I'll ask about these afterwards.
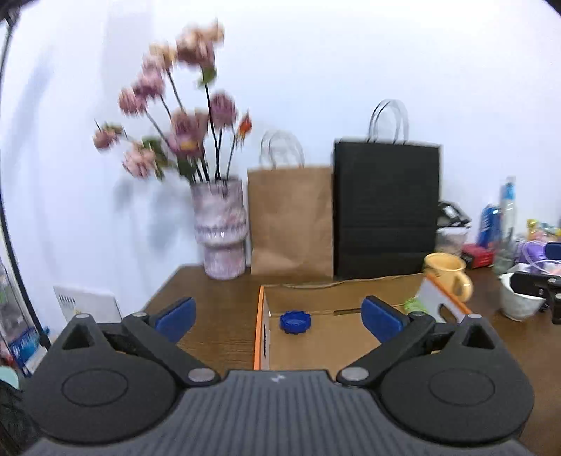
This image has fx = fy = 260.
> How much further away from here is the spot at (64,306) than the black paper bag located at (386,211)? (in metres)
0.32 m
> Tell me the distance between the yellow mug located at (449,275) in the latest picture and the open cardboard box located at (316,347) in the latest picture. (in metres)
0.31 m
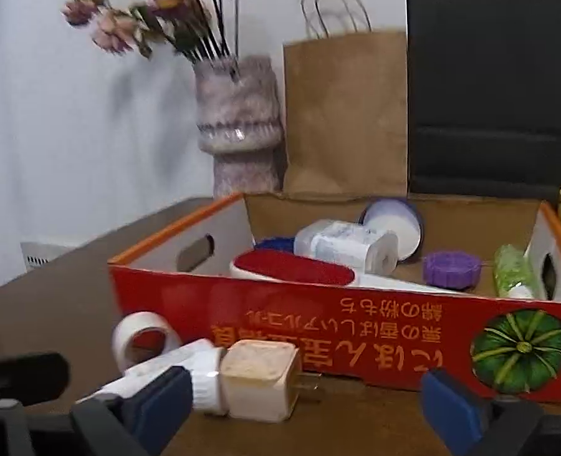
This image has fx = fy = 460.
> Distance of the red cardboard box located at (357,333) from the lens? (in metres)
0.27 m
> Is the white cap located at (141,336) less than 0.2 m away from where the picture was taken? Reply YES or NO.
NO
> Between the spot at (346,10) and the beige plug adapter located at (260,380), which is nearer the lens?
the beige plug adapter located at (260,380)
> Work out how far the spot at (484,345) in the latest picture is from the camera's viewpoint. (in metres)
0.24 m
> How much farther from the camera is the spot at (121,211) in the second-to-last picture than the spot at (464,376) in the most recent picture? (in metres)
0.47 m
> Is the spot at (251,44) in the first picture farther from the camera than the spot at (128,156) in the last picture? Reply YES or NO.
NO
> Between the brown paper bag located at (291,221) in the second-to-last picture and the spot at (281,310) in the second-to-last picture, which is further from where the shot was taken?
the brown paper bag located at (291,221) in the second-to-last picture
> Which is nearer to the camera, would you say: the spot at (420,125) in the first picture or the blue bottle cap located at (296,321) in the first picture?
the blue bottle cap located at (296,321) in the first picture
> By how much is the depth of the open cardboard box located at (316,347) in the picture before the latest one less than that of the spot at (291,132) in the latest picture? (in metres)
0.33 m
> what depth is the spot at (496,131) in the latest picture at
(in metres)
0.51 m
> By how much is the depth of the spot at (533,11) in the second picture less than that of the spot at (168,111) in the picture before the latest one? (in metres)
0.12 m
